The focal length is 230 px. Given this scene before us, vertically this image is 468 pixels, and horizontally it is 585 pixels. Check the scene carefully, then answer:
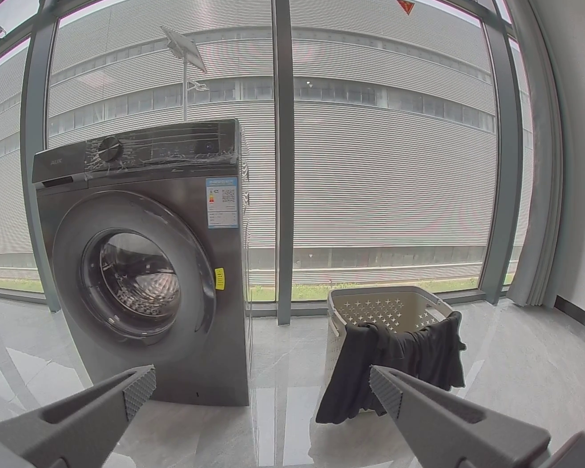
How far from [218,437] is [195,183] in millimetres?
702

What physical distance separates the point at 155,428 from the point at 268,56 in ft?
5.23

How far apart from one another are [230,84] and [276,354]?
1269mm

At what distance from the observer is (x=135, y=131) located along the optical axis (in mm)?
418

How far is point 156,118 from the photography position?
974 mm

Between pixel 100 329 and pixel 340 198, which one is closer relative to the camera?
pixel 100 329

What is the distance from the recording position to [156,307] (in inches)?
22.23

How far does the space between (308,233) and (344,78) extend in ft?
2.68

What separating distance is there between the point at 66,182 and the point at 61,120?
107.2cm

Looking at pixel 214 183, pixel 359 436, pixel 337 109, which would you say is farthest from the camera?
pixel 337 109

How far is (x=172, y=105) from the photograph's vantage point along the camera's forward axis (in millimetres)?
974

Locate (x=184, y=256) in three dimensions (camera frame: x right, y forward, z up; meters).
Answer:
(-0.227, 0.452, -0.046)

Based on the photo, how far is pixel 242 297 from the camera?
0.53m

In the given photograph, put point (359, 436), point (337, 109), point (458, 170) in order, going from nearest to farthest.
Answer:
1. point (359, 436)
2. point (337, 109)
3. point (458, 170)

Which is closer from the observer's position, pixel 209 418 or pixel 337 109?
pixel 209 418

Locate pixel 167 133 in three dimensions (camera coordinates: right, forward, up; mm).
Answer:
(-257, 427, 219)

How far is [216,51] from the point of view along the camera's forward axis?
94.4 cm

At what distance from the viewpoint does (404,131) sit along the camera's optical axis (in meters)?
1.16

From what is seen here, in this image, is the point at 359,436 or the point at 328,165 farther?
the point at 328,165

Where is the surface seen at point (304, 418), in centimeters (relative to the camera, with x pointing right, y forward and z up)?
(5.7, 59.7, -57.5)

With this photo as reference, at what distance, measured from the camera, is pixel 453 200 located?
1.29 m

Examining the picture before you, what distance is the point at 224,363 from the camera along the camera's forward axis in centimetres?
56.0

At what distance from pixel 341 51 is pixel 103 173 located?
1.21 m
